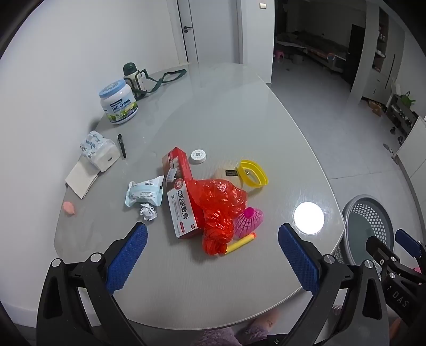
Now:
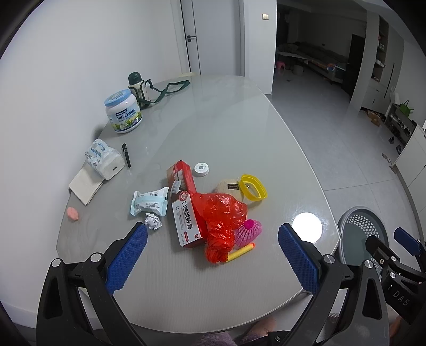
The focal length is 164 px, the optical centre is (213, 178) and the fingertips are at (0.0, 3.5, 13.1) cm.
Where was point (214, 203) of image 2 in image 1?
[210, 190]
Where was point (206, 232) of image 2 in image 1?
[203, 222]
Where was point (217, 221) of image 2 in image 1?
[214, 209]
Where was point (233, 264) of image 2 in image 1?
[233, 255]
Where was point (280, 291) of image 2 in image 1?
[283, 285]
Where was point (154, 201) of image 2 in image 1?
[149, 190]
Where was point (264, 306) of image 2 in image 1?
[268, 298]
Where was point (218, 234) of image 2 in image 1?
[216, 223]
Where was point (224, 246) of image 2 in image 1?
[222, 236]
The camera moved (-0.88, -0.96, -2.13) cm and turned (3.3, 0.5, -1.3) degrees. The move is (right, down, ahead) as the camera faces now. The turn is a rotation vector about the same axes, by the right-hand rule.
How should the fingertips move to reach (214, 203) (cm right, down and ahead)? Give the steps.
Same point in image 1: (210, 190)
Lens distortion: small
With the camera's turn undone = (210, 190) rotated by (-3.3, -0.5, 1.3) degrees = (208, 199)
Disparity in x = 208 - 214 = -6 px, too small to triangulate
Depth ~ 27.8 cm
Right of the camera = (x - centre x) * depth / focal length = (214 - 213) * 27.8 / 164 = 0.2 cm
Down from the camera = (y - centre y) * depth / focal length = (203 - 178) * 27.8 / 164 = 4.2 cm
From the fingertips = (right, down, depth) - fingertips = (0.2, 4.2, 27.8) - (0.0, 3.5, 13.1) = (0.2, 0.7, 14.7) cm
Would closing now pinch that exact spot? no
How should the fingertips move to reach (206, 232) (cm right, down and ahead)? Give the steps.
Same point in image 1: (203, 222)
Lens distortion: small
With the camera's turn undone = (203, 222) rotated by (-3.3, -0.5, 1.3) degrees = (200, 232)
Disparity in x = 200 - 206 = -6 px, too small to triangulate
Depth ~ 30.3 cm
Right of the camera ~ -1.3 cm
Down from the camera ~ 10.5 cm
From the fingertips = (right, down, depth) - fingertips = (-1.3, 10.5, 30.3) - (0.0, 3.5, 13.1) = (-1.3, 7.0, 17.2) cm
Would closing now pinch that exact spot? no
